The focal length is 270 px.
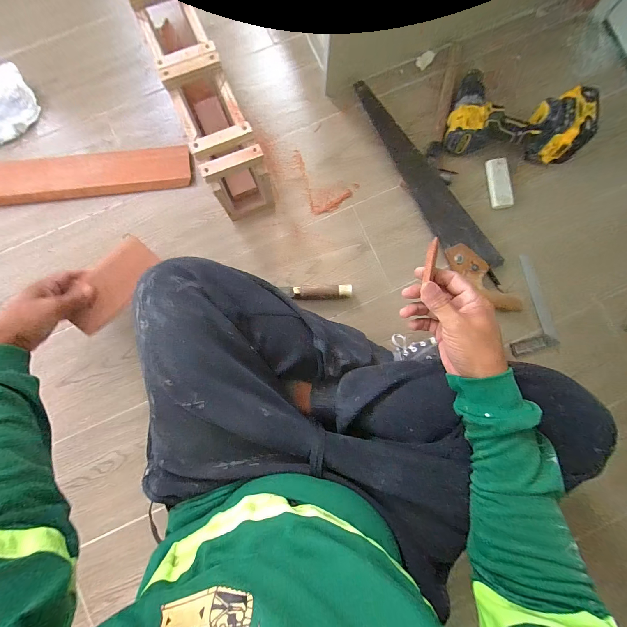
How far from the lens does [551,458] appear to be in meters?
0.306

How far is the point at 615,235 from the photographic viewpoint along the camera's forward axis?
1.998 feet

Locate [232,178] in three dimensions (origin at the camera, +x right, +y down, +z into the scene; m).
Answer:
(-0.159, -0.265, 0.535)

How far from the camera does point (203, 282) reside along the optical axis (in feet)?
1.279

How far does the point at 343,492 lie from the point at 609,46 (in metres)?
1.113

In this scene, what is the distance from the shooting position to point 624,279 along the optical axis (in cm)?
55.5

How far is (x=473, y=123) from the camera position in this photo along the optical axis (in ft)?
1.763

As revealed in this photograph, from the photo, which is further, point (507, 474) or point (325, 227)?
point (325, 227)

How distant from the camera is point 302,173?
0.594m

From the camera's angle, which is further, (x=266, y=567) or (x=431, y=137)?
(x=431, y=137)

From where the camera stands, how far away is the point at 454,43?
1.974 feet

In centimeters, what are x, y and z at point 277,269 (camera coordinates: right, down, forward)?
(-7.5, -9.2, 57.2)

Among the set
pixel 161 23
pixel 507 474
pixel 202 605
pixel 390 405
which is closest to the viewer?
pixel 202 605

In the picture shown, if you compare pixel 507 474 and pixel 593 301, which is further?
pixel 593 301

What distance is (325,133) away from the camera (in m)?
0.602

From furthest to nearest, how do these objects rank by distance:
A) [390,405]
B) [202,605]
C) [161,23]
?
[161,23] → [390,405] → [202,605]

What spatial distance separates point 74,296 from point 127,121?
0.413m

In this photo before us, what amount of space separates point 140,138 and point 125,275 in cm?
33.7

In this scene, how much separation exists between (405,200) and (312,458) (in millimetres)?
535

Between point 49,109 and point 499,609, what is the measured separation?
112.6cm

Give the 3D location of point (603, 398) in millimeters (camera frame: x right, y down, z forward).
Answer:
(700, 205, 655)

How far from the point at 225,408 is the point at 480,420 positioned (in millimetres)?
326

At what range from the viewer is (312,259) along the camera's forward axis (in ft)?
1.890
